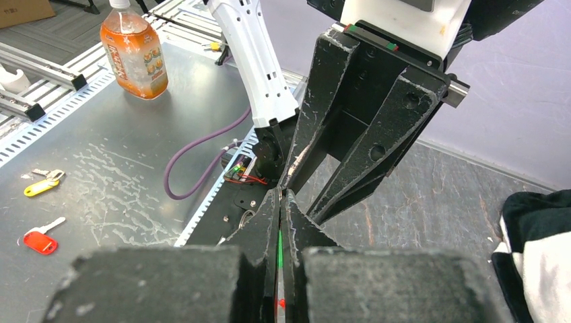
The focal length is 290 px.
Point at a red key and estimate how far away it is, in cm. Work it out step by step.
Position in the image: (38, 241)
Endpoints: (24, 235), (55, 250)
Size in pixels = √((55 − 24)² + (250 − 235)²) = 34 px
Actual size ≈ 5.0 cm
Depth = focal length × actual size ÷ size in pixels = 290 × 5.0 ÷ 34 = 42.6 cm
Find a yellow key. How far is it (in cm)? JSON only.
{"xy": [44, 185], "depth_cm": 47.6}
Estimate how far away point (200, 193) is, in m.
0.51
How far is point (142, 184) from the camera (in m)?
0.51
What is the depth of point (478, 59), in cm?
57.4
